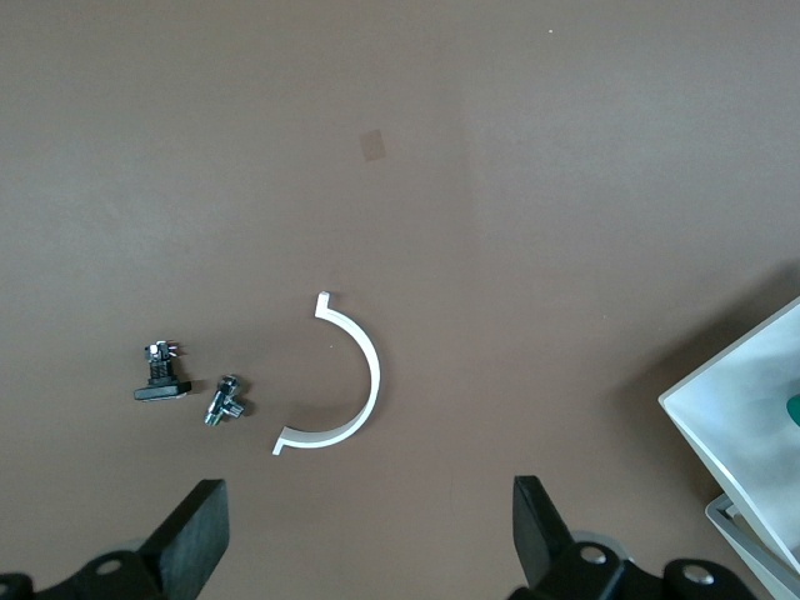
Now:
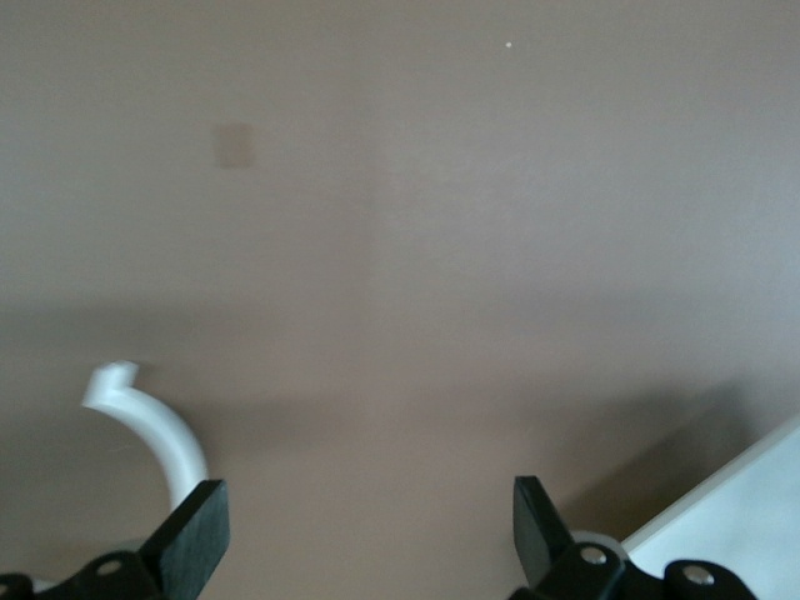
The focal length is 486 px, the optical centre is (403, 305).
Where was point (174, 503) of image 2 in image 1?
[364, 379]
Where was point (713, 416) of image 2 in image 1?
[775, 293]
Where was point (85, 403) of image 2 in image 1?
[304, 318]
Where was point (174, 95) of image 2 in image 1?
[333, 121]
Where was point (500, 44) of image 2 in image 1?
[544, 32]
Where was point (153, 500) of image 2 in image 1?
[351, 379]
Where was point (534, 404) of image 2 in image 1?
[607, 295]
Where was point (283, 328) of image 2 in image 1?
[417, 259]
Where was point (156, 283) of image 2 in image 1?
[337, 240]
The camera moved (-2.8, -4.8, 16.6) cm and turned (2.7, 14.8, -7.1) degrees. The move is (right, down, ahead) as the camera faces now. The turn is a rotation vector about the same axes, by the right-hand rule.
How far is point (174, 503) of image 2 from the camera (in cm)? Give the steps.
In image 1: (364, 379)
Lens distortion: small
With the camera's turn undone = (364, 379) rotated by (-2.7, -14.8, 7.1) degrees = (220, 394)
Parallax in y = 394 − 503 = -109 px
Pixels from centre = 394 − 305 = 89 px
Depth = (focal length × move down − pixels from centre × move ahead) ÷ parallax = (486 × (-4.8) − 89 × 16.6) ÷ (-109) = (-2332.8 − 1477.4) ÷ (-109) = -3810.2 ÷ (-109) = 35.0 cm
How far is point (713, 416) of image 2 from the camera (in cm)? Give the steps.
In image 1: (775, 293)
Lens distortion: small
With the camera's turn undone = (775, 293) rotated by (-2.7, -14.8, 7.1) degrees = (604, 349)
Parallax in x = 604 − 713 = -109 px
Pixels from centre = 604 − 403 = 201 px
Depth = (focal length × move right − pixels from centre × move ahead) ÷ parallax = (486 × (-2.8) − 201 × 16.6) ÷ (-109) = (-1360.8 − 3336.6) ÷ (-109) = -4697.4 ÷ (-109) = 43.1 cm
